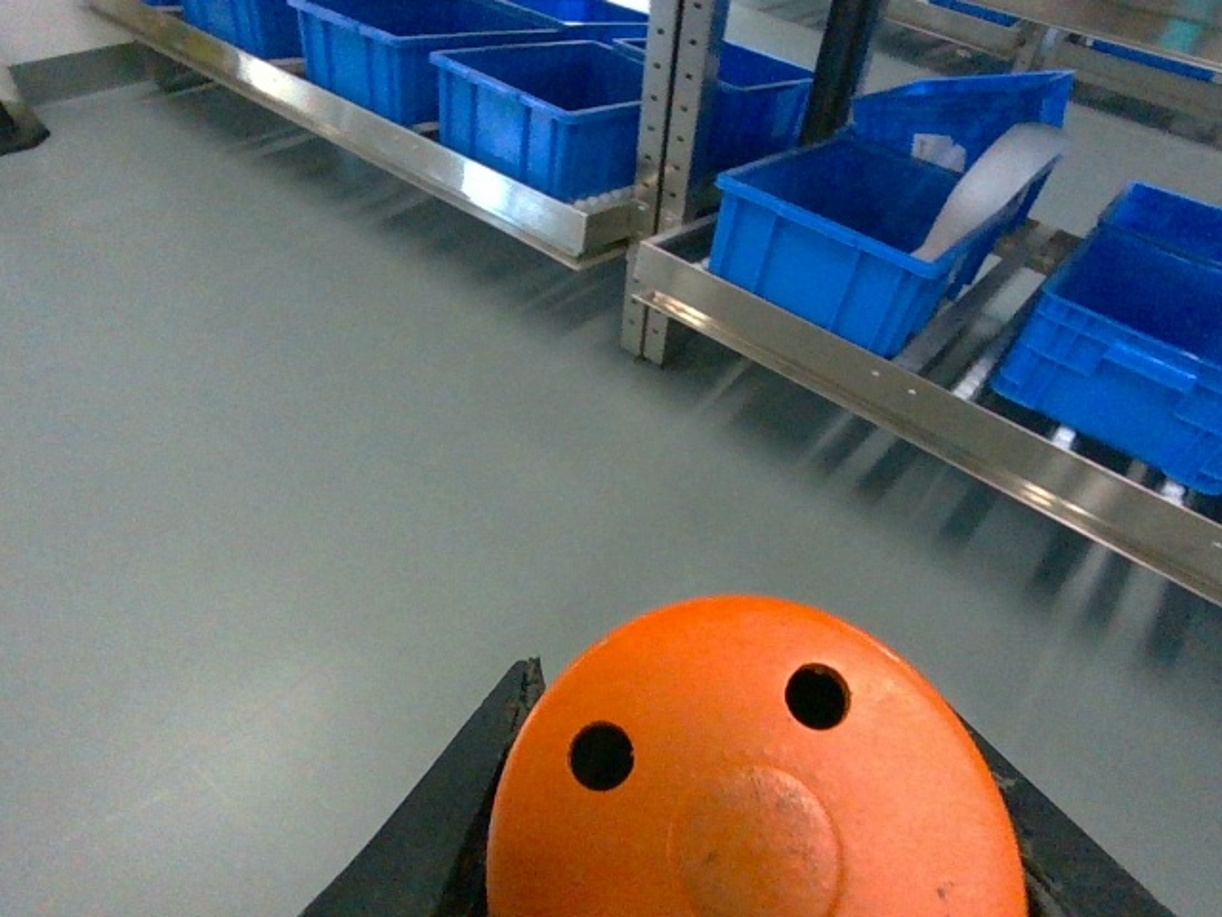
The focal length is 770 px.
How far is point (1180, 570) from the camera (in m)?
0.992
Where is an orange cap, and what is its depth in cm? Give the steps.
Location: (755, 765)
Endpoints: (508, 756), (980, 756)
Span in pixels = 980 - 508 = 472 px
True span ≈ 4.3 cm
Distance = focal length · true span / span in pixels = 770 · 4.3 / 472 = 7.0 cm
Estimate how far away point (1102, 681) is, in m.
1.202
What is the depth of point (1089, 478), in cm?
101.1
